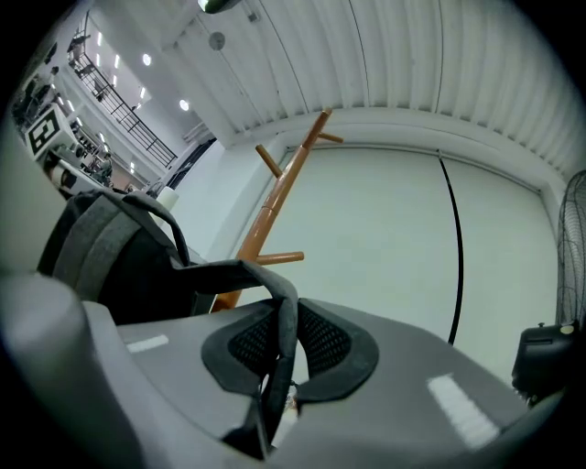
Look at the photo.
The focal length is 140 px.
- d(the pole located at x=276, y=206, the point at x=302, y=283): 742 mm
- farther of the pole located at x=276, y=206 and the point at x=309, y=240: the point at x=309, y=240
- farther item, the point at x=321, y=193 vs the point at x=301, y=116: the point at x=301, y=116
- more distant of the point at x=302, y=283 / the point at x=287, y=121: the point at x=287, y=121
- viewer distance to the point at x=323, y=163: 1319 mm
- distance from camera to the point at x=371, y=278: 729 mm
